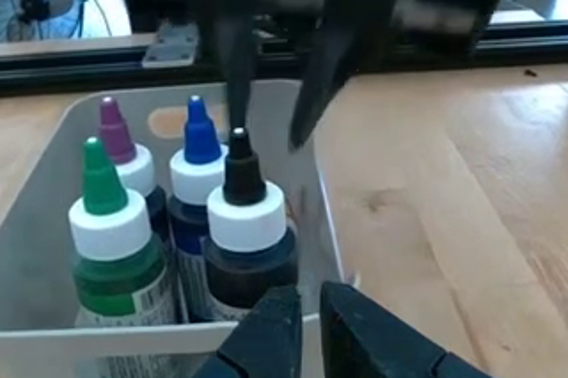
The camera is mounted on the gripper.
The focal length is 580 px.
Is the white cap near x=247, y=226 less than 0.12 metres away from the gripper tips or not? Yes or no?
Yes.
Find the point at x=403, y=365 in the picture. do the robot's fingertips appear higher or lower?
Higher.
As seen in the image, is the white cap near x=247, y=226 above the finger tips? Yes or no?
Yes.
